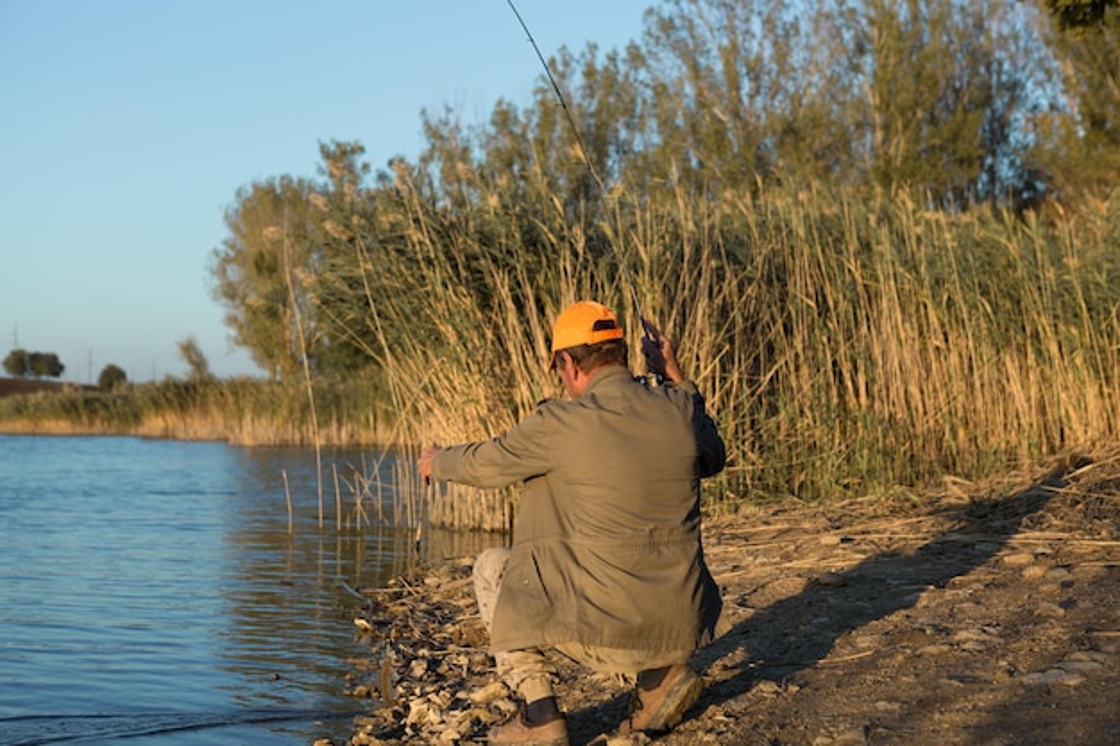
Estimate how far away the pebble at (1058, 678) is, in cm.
457.8
